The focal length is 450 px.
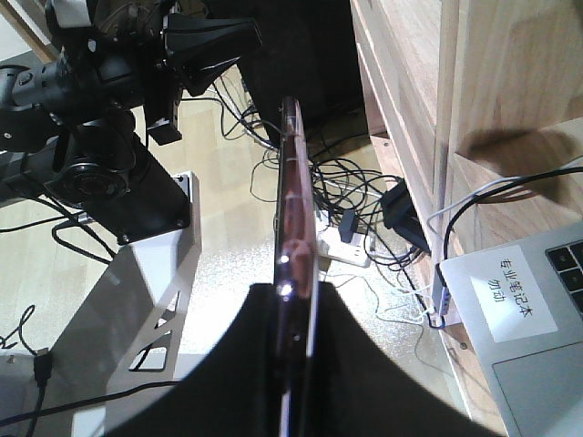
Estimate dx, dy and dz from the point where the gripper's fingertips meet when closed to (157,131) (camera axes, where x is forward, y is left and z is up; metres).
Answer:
(0.211, 0.101, 0.085)

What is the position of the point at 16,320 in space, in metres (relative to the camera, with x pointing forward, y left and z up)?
(1.367, 0.837, -0.348)

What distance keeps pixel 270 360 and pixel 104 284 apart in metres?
0.521

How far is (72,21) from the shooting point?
265 mm

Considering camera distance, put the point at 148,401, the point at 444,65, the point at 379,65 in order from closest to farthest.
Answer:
the point at 444,65 < the point at 148,401 < the point at 379,65

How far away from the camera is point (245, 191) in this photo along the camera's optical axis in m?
1.544

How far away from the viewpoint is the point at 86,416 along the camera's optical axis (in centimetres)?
45.1

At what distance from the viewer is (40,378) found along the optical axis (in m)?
0.472

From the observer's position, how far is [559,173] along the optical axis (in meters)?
0.438

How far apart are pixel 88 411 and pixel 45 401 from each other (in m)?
0.048

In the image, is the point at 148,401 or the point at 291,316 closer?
the point at 291,316

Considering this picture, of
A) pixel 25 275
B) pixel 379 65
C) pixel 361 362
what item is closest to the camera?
pixel 361 362

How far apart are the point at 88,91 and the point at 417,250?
1.054 m

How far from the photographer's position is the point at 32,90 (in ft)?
1.104

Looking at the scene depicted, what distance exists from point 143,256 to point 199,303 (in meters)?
0.865

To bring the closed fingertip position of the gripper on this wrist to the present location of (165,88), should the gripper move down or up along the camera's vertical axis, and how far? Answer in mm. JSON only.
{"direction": "up", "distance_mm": 111}

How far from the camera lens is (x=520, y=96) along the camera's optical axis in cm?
42.9

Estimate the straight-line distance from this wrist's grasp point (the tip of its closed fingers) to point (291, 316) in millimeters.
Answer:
46

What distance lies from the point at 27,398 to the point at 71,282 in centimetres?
104.2

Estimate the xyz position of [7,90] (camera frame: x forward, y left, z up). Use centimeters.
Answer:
(34.6, 21.9, 8.8)

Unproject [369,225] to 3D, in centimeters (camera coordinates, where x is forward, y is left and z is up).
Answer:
(131.4, -22.0, -5.8)

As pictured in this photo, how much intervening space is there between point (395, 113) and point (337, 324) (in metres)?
0.736

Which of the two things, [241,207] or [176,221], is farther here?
[241,207]

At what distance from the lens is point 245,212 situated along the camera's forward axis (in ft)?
4.938

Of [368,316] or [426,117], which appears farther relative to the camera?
[368,316]

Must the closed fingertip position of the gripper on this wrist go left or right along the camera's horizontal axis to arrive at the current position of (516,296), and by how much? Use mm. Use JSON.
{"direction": "right", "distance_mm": 189}

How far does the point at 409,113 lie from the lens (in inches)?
25.63
